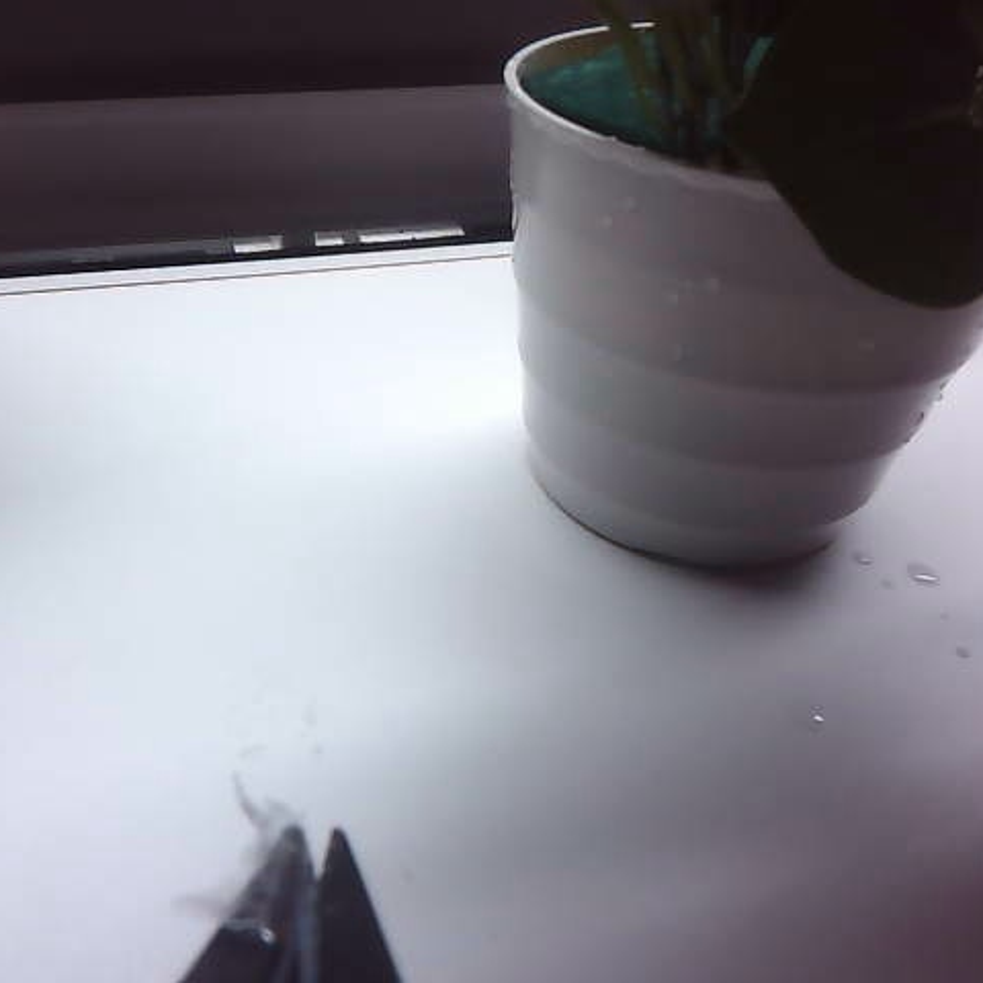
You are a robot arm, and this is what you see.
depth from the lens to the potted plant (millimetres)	237
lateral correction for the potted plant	right
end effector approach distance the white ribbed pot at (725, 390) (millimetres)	168
